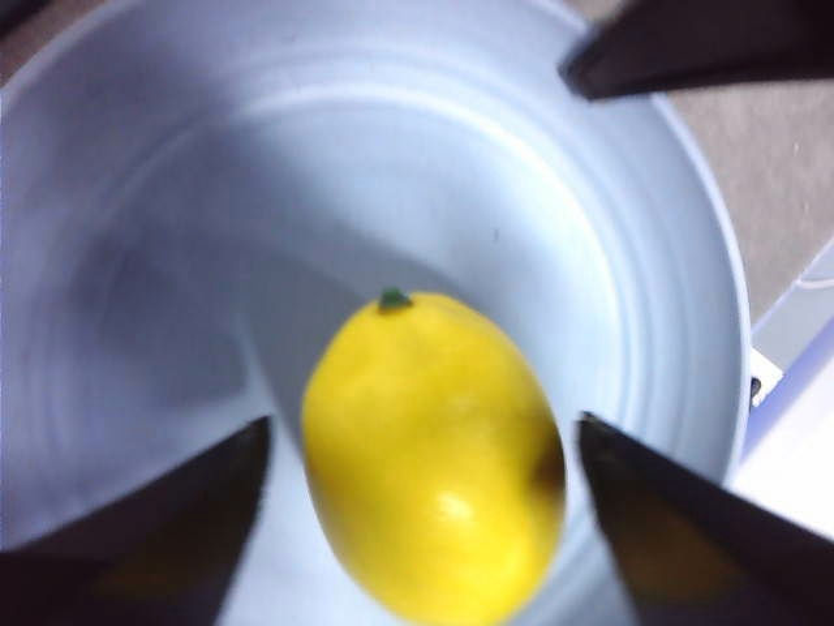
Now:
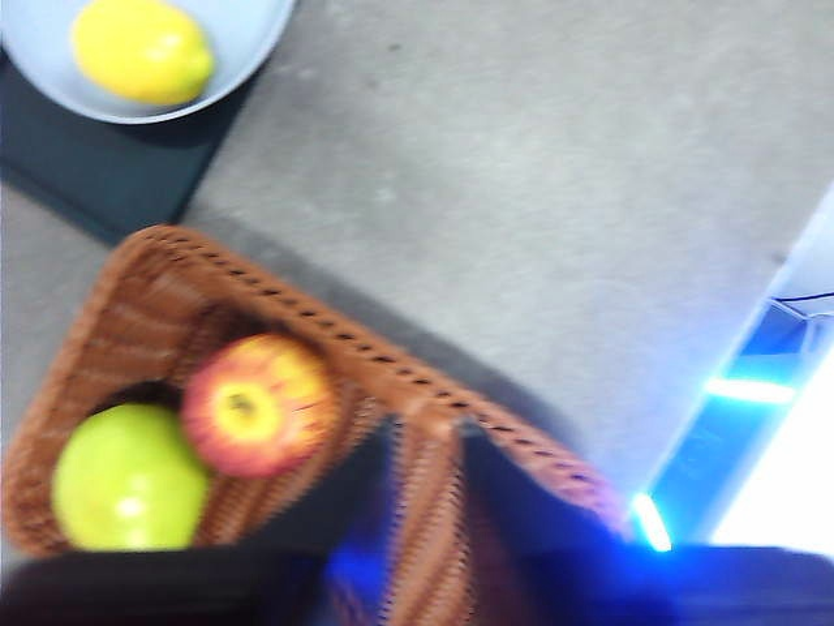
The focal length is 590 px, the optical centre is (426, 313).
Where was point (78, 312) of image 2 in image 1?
out of view
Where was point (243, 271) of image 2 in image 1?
out of view
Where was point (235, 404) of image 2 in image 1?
out of view
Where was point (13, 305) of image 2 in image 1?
out of view
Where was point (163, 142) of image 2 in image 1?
out of view
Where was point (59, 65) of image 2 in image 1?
out of view
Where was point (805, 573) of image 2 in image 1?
on the gripper
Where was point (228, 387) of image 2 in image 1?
out of view
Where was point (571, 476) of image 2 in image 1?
out of view
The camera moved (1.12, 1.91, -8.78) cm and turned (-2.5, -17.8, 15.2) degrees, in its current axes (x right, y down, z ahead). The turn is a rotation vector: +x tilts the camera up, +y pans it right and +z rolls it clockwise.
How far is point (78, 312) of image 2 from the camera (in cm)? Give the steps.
Match in image 1: out of view, so can't triangulate
Depth by eye: about 38.3 cm
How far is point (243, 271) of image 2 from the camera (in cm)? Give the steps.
Match in image 1: out of view, so can't triangulate
Depth by eye: about 30.5 cm
